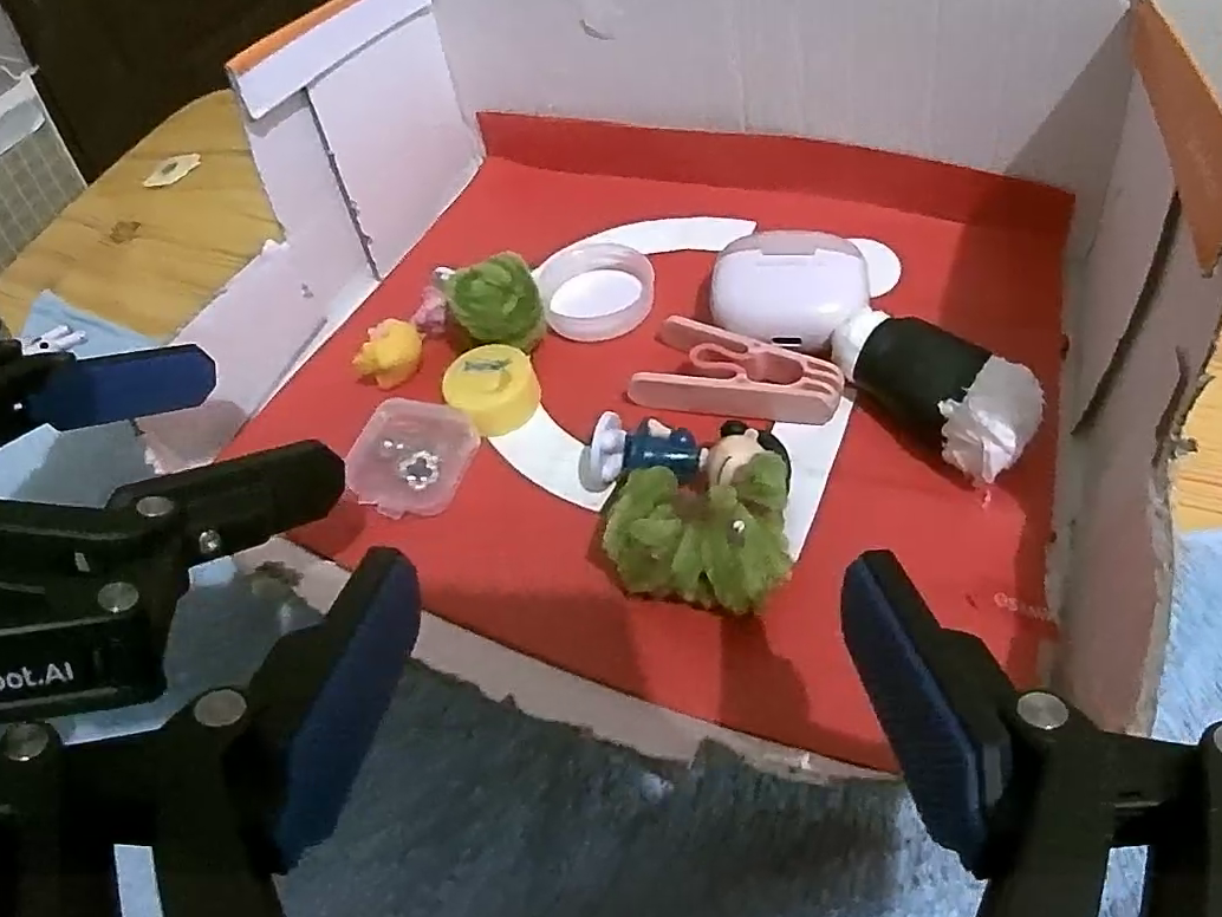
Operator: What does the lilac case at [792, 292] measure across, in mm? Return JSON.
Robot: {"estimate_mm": 50}
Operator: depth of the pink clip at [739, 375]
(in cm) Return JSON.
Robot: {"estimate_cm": 20.9}
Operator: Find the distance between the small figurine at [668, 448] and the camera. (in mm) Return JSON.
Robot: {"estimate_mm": 187}
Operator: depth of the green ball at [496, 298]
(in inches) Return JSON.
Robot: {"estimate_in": 8.8}
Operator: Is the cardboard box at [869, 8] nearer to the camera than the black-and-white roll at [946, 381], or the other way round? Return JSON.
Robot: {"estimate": "black-and-white roll"}
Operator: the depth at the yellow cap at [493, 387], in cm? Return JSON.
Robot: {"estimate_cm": 21.8}
